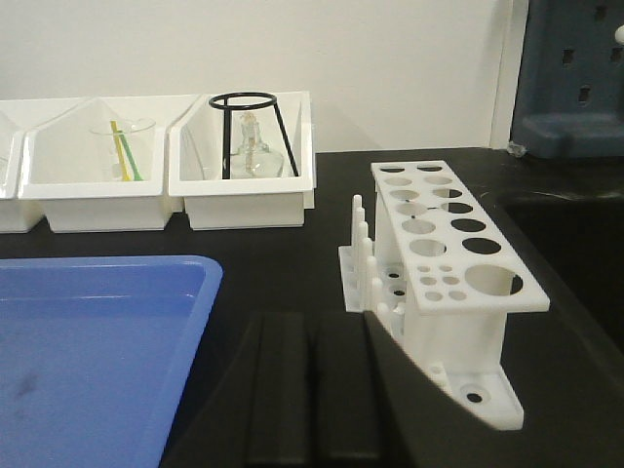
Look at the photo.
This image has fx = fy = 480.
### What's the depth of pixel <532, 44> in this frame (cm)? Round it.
About 69 centimetres.

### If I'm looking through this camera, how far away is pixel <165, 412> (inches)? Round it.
I'd say 11 inches.

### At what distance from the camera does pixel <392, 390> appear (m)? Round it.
Pixel <392, 390> sits about 0.08 metres away.

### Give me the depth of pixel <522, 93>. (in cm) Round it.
73 centimetres.

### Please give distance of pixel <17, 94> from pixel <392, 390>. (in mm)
Approximately 858 millimetres.

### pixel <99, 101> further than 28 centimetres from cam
yes

